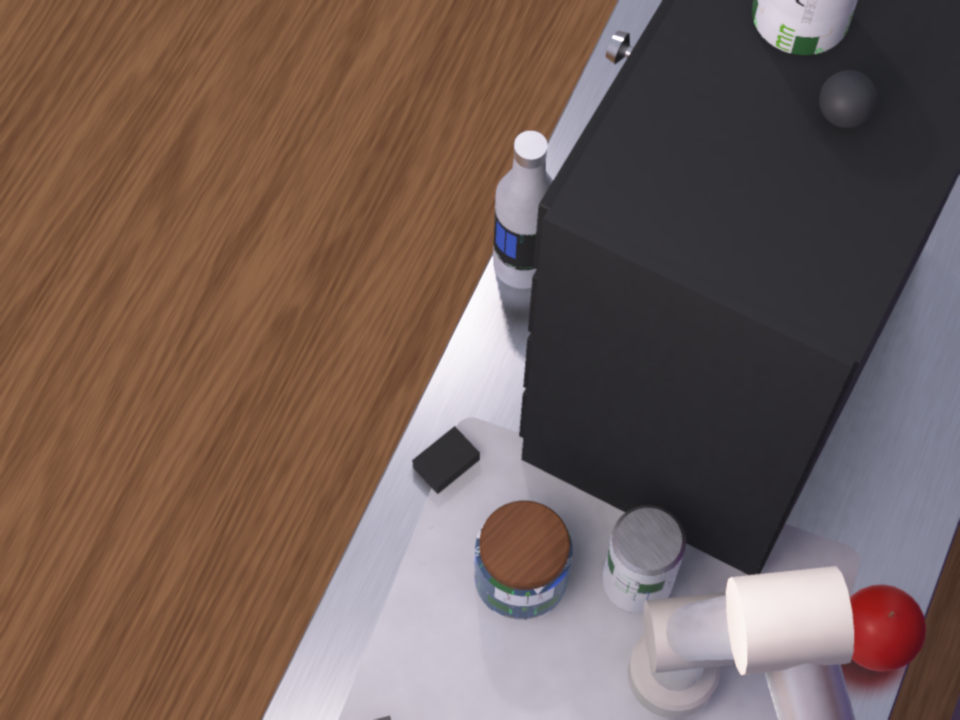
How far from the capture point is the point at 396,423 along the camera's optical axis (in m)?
2.732

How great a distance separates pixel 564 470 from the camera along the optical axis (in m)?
1.820

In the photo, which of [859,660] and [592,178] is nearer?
[592,178]

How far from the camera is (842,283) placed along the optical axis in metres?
1.393

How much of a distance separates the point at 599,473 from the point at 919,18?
526 mm

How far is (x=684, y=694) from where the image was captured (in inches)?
67.90

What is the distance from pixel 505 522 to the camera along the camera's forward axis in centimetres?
172.0

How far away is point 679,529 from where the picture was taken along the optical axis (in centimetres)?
169.7

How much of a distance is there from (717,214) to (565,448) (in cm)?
41.5

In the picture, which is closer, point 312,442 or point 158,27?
point 312,442

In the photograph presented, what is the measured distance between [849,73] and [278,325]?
149.5 cm

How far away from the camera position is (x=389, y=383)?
108.57 inches

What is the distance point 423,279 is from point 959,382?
1.097m

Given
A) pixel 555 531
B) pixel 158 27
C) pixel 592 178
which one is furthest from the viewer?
pixel 158 27

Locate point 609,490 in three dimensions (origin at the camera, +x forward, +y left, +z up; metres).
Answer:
(1.805, -0.122, -0.123)

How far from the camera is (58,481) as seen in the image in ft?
8.822

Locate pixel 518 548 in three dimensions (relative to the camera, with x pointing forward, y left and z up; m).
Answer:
(1.710, -0.034, -0.169)
